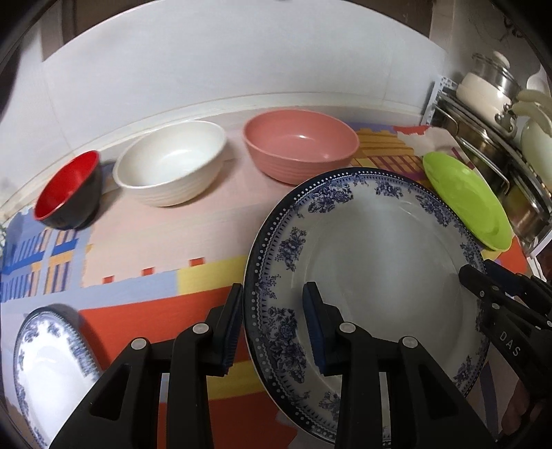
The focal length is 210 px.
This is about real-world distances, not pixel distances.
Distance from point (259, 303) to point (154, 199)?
5.5 inches
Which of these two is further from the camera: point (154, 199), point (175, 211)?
point (175, 211)
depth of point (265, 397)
4.4 inches
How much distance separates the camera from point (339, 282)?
5.3 inches
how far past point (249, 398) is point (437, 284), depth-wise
0.9 inches
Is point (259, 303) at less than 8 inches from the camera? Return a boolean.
true
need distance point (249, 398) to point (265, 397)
0.4 inches
